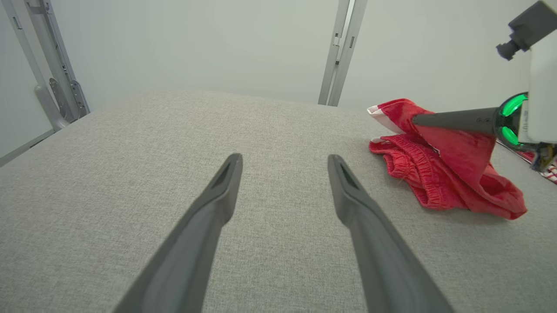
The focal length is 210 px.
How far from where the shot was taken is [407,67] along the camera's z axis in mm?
733

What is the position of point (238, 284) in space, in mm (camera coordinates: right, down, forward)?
(-35, 116, 178)

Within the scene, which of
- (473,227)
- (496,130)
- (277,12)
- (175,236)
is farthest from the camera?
(277,12)

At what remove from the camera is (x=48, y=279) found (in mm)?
163

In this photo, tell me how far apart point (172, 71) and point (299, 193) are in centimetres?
77.8

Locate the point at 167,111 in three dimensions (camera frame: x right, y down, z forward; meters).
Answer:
(-0.208, -0.071, 0.393)

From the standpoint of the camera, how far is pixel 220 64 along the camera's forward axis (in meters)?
0.777

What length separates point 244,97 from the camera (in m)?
0.492

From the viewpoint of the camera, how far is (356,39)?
0.696 metres

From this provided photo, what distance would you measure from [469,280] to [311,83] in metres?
0.710

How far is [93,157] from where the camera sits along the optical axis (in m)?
0.272

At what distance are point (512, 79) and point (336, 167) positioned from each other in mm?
1071

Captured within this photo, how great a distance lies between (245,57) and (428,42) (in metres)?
0.621

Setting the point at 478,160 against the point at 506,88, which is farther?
the point at 506,88

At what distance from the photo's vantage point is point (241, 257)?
19.4 cm

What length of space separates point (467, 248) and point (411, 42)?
2.291 ft

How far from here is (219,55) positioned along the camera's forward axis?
0.758 m

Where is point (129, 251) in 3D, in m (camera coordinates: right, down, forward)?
(-0.136, 0.093, 0.187)

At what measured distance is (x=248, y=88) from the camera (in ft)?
2.689

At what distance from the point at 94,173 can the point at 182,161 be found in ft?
0.339

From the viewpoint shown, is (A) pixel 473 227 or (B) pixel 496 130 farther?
(A) pixel 473 227

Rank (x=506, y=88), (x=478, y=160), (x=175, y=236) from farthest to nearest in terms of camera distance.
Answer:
(x=506, y=88), (x=478, y=160), (x=175, y=236)
